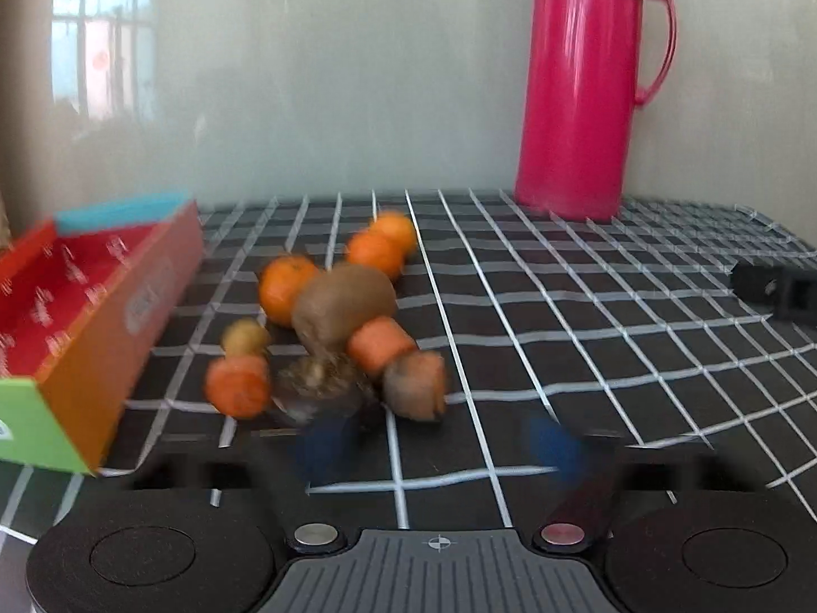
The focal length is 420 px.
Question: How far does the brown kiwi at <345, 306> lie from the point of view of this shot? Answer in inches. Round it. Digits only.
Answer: 8

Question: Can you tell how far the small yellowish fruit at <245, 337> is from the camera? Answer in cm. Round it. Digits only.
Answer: 20

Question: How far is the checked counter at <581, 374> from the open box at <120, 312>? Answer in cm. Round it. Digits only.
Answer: 26

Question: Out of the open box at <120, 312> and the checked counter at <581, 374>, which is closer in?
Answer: open box

